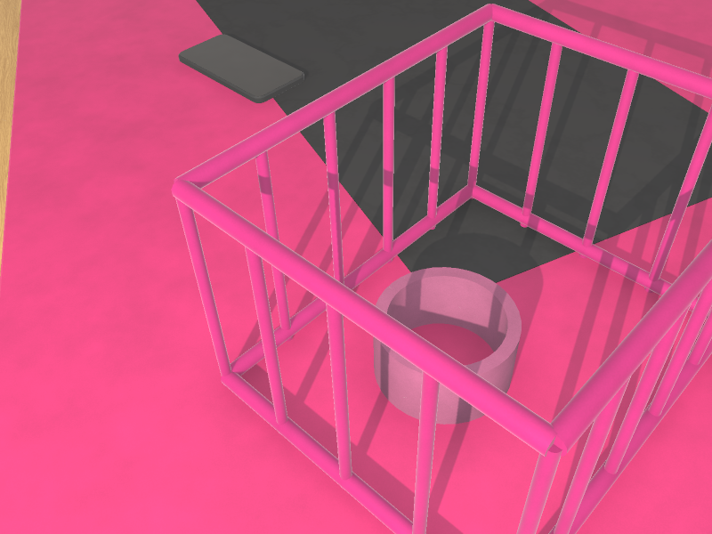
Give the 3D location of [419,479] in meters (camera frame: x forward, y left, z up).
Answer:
(0.339, -0.030, -0.100)

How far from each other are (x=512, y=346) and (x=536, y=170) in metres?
0.17

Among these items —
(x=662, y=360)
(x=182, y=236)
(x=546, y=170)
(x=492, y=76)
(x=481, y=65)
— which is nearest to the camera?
(x=662, y=360)

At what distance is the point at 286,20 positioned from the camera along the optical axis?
2.836 feet

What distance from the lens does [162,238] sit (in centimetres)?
58.7

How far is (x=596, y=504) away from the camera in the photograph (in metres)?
0.40

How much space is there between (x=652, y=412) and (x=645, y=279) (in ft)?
0.40

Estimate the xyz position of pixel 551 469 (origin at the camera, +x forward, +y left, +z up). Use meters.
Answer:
(0.258, -0.070, -0.073)

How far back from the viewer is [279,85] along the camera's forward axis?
0.74 metres

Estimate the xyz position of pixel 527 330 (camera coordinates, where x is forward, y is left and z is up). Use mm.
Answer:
(506, -121, -45)

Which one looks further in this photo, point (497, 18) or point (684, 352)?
point (497, 18)

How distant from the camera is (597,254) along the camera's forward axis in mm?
542

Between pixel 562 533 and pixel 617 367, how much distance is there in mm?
150

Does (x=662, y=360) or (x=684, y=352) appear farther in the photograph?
(x=684, y=352)

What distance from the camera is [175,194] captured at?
35.9 centimetres

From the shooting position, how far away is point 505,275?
0.54m

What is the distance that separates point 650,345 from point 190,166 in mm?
478

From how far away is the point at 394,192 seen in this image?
2.034ft

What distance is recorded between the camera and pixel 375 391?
18.58 inches

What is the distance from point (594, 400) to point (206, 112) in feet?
1.83

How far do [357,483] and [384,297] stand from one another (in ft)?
0.39

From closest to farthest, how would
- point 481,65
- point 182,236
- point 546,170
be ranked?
point 481,65 → point 182,236 → point 546,170
